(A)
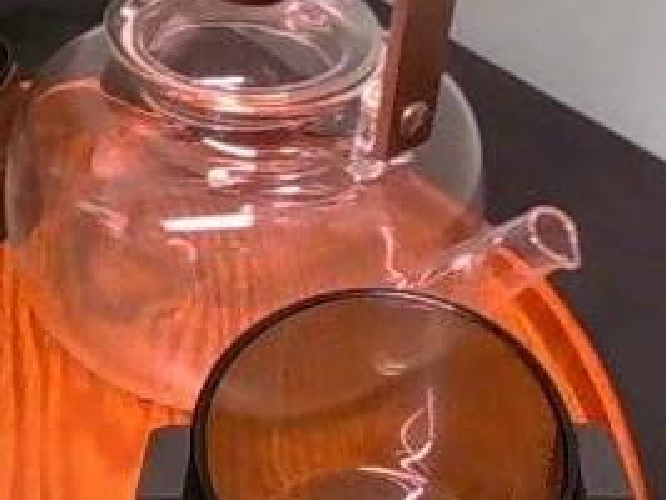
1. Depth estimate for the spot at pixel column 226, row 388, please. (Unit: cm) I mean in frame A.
18.3
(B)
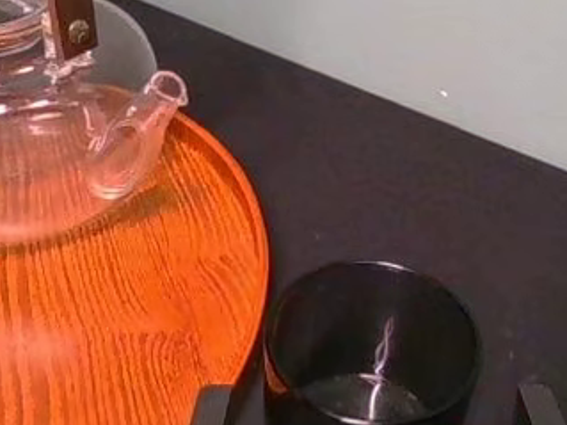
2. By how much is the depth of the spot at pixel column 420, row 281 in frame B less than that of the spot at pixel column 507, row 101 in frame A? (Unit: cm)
21.9
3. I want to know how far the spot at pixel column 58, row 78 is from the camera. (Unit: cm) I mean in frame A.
28.3
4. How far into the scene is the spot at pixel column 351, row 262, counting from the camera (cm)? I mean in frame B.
23.5
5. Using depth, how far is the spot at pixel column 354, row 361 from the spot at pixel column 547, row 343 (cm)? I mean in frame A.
13.4
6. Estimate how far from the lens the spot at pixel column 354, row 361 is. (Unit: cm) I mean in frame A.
19.8
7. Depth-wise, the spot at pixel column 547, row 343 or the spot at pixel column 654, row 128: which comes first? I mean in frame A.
spot at pixel column 547, row 343
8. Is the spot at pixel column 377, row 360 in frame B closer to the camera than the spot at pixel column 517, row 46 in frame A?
Yes.
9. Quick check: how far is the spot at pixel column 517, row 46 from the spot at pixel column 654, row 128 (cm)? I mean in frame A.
8.3
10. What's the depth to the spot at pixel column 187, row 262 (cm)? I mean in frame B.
31.3
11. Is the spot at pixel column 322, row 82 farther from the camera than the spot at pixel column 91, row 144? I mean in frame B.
Yes.
